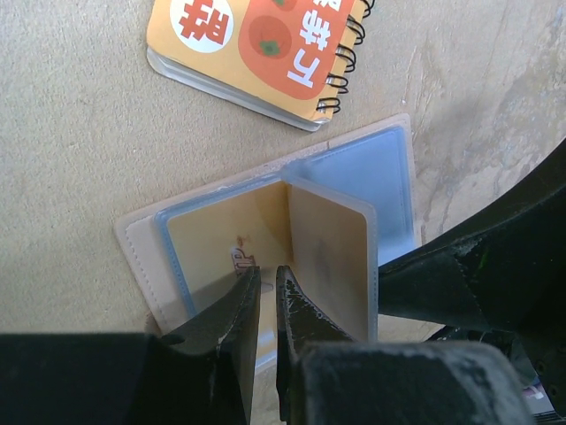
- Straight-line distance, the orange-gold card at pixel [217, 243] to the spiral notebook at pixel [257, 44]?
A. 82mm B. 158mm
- A
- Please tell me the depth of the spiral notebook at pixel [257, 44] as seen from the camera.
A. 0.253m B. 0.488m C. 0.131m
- C
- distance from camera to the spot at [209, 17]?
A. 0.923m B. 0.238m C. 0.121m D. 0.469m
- C
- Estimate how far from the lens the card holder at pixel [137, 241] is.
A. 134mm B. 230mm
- A
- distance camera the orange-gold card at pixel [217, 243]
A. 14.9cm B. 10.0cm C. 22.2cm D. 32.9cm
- A
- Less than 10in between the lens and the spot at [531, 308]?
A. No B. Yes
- B
